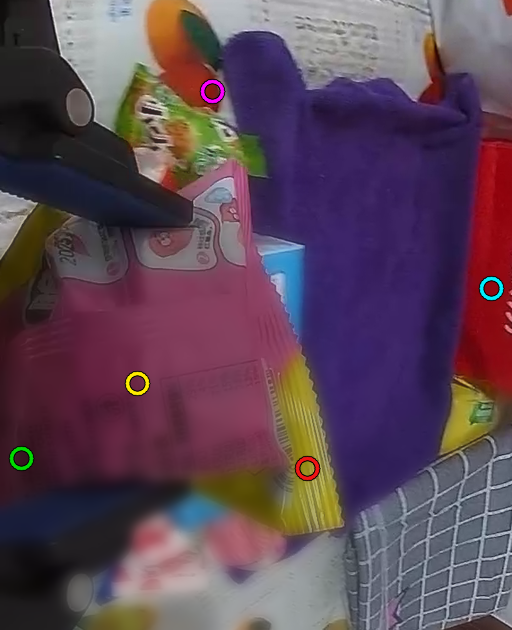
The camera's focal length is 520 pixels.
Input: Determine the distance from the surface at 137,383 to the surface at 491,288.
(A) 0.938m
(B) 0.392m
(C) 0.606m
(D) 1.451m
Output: B
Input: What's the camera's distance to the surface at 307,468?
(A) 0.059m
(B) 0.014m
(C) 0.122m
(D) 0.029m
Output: C
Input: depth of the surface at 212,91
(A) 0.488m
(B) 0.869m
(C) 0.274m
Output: C
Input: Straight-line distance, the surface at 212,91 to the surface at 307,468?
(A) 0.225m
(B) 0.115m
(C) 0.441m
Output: A
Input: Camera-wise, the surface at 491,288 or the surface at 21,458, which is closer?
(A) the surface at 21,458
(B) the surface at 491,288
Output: A
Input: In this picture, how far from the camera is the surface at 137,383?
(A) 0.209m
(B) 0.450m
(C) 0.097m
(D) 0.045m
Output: C
